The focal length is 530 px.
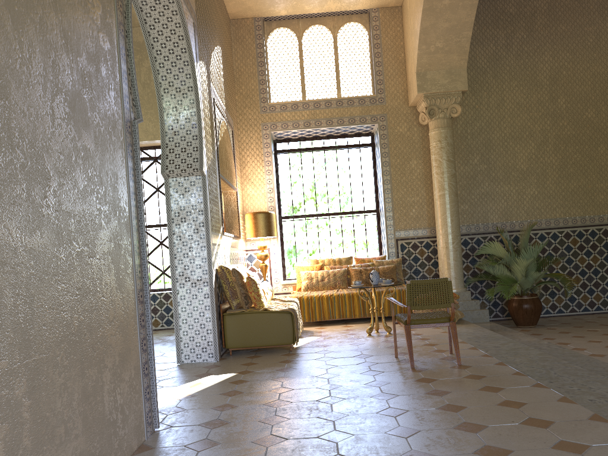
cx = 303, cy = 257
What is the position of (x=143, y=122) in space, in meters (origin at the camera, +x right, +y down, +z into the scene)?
(-4.21, -3.53, 13.78)

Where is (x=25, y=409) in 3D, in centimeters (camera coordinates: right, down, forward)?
(-159, 87, 300)

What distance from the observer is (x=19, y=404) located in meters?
2.95

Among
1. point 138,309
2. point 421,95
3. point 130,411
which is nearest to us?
point 130,411

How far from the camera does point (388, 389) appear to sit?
6.17 metres

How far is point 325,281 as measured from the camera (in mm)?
12906

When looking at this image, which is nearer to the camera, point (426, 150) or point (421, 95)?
point (421, 95)

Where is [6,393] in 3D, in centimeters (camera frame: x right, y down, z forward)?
(-160, 73, 283)

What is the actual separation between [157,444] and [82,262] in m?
1.95

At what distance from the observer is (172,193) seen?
874 centimetres

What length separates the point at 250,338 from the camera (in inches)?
358

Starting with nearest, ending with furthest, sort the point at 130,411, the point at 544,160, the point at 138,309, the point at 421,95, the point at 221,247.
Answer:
1. the point at 130,411
2. the point at 138,309
3. the point at 221,247
4. the point at 421,95
5. the point at 544,160

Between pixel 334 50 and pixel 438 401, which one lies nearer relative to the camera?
pixel 438 401

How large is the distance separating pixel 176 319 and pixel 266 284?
2610 mm

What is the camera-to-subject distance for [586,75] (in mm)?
13611

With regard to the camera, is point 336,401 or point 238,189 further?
point 238,189

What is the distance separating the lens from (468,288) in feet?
44.8

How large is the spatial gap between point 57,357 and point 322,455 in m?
2.18

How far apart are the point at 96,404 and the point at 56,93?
7.45 ft

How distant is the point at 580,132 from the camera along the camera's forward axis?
44.7 ft

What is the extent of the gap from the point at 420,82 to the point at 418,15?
1.47 meters

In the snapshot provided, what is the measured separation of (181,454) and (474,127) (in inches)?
465

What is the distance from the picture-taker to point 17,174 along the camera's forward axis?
3090 millimetres
